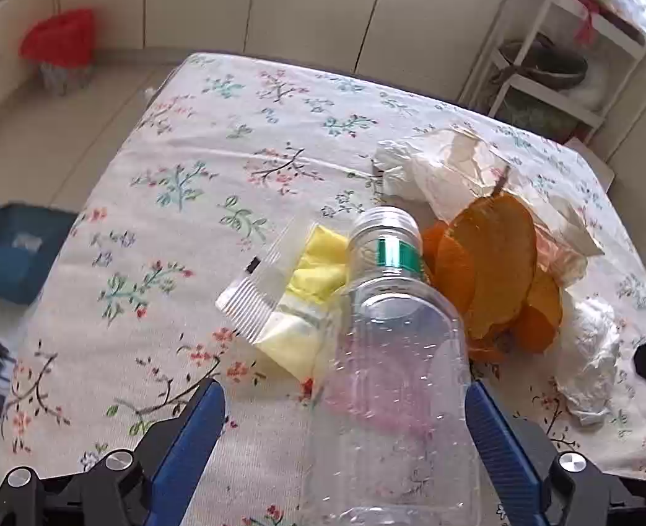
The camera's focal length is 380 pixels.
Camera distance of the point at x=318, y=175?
26.9 centimetres
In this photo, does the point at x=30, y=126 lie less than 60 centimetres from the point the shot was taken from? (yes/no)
no
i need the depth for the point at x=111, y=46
105.1 centimetres
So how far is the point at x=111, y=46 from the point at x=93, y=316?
135.5 centimetres
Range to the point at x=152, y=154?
24.6 centimetres
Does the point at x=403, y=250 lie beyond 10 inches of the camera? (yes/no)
no
